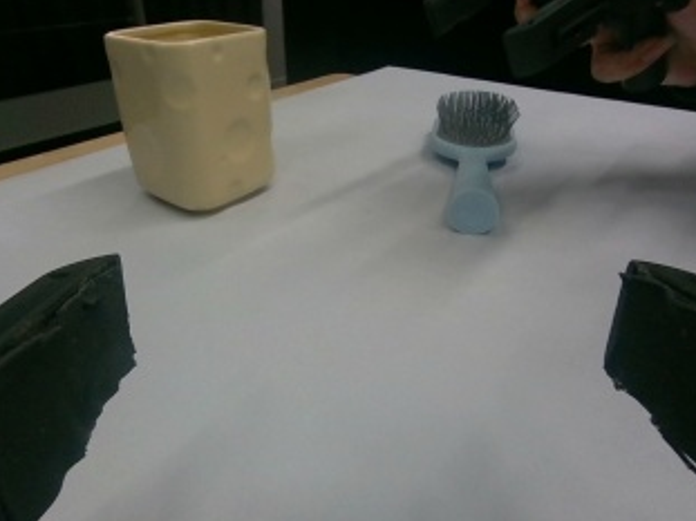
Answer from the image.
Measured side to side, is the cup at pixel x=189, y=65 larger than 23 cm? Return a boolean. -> false
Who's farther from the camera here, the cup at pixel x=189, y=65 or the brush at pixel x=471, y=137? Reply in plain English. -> Given the cup at pixel x=189, y=65 and the brush at pixel x=471, y=137, the farther one from the lens is the brush.
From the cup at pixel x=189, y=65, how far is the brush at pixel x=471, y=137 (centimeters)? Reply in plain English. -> The 3D distance between the cup at pixel x=189, y=65 and the brush at pixel x=471, y=137 comes to 22.7 cm.
